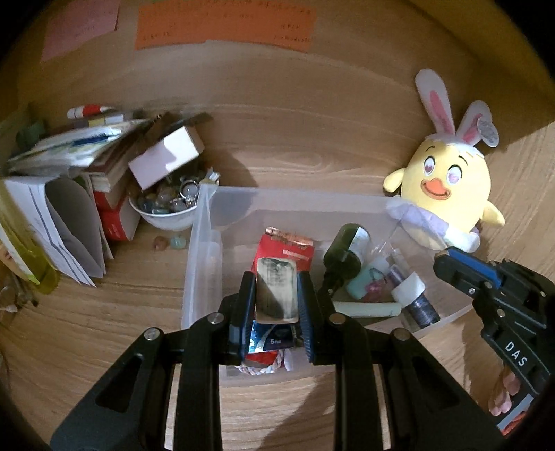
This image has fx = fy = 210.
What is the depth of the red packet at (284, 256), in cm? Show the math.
Real span ≈ 5.5 cm
Edge pixels: (257, 248), (311, 264)
Span in pixels = √((311 − 257)² + (264 − 248)²) = 56 px
Depth = focal length × real span / span in pixels = 210 × 5.5 / 56 = 20.6 cm
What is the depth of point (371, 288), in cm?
20.5
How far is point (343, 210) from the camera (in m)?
0.233
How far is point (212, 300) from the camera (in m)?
0.170
